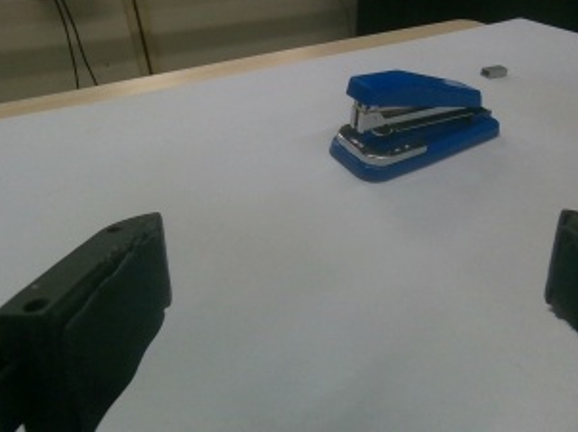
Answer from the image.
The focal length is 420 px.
To bring the small staple block located at (x=494, y=71) to the horizontal middle of the image, push it to the left.
In order to be centred horizontally, the blue stapler located at (x=422, y=119) would have to be shifted to the left.
